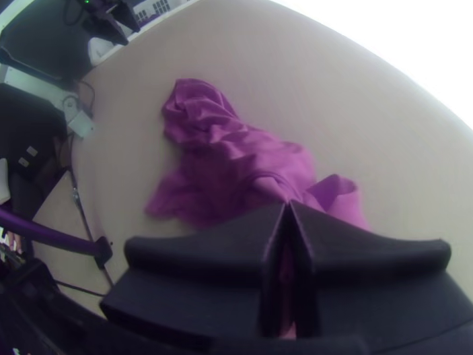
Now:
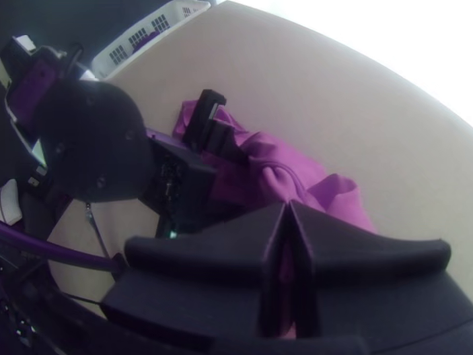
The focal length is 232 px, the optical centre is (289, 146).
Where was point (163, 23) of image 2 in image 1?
[164, 6]
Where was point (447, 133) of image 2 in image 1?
[447, 134]
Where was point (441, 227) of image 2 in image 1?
[439, 228]
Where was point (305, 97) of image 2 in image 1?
[305, 87]
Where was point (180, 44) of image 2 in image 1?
[180, 27]
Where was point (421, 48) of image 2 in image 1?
[424, 47]
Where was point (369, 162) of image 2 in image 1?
[367, 156]
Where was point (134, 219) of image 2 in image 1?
[121, 202]
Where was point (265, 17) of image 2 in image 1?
[268, 6]
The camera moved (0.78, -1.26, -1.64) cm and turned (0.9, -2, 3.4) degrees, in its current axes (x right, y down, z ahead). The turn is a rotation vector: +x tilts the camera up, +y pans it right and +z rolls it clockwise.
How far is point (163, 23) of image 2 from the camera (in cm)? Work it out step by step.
Same point in image 1: (164, 6)
Lens distortion: too large to triangulate
Depth by eye ≈ 94.5 cm
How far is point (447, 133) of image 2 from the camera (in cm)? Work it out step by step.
Same point in image 1: (447, 134)
Lens distortion: too large to triangulate
Depth by eye ≈ 41.0 cm
